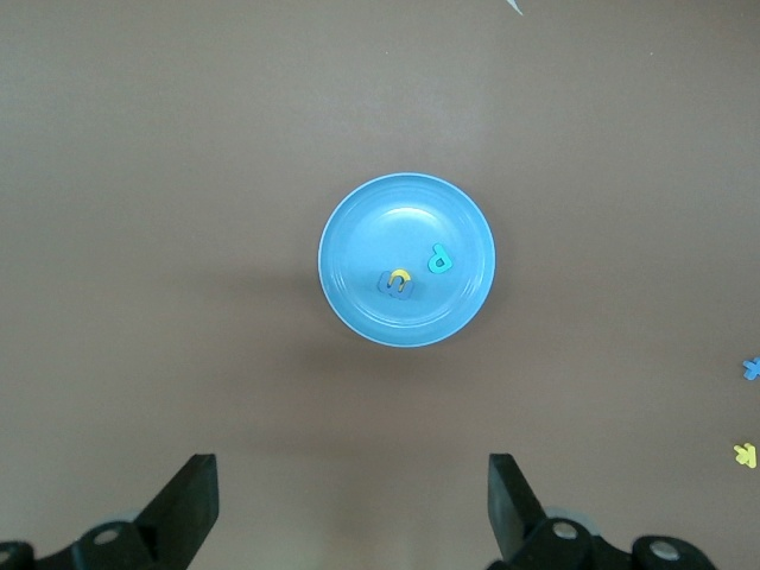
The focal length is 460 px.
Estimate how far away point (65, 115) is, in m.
0.50
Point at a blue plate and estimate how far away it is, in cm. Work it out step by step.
Location: (407, 254)
Edge pixels: (318, 260), (494, 260)
Apparent size = 494 - 318 = 176 px
Real size ≈ 19.7 cm
Depth = focal length * real size / apparent size = 460 * 19.7 / 176 = 51.5 cm
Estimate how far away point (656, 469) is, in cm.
60.2
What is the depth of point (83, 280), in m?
0.54
